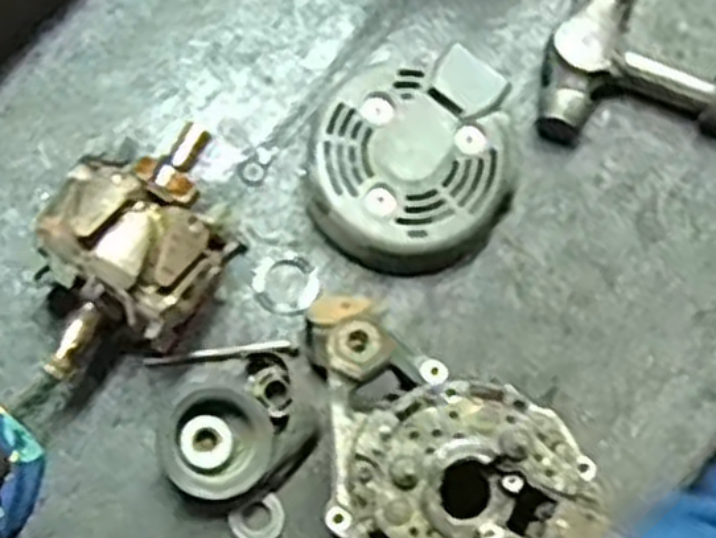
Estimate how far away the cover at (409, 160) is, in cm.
52.6
